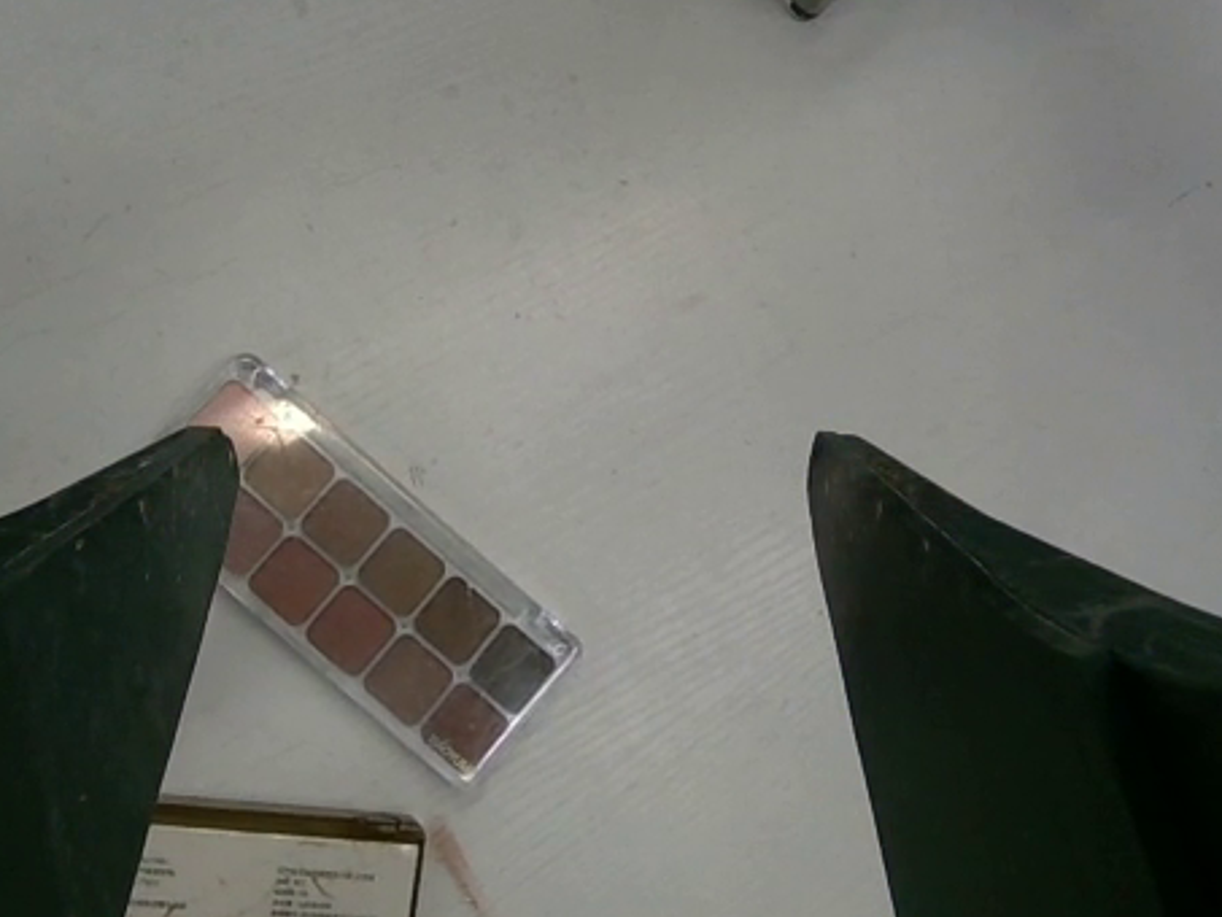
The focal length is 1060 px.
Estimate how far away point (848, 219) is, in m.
0.359
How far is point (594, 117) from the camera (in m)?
0.345
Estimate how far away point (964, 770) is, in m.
0.093
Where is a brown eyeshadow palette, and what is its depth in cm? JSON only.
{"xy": [362, 581], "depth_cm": 29.7}
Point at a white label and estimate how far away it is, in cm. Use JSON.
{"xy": [265, 904], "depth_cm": 26.9}
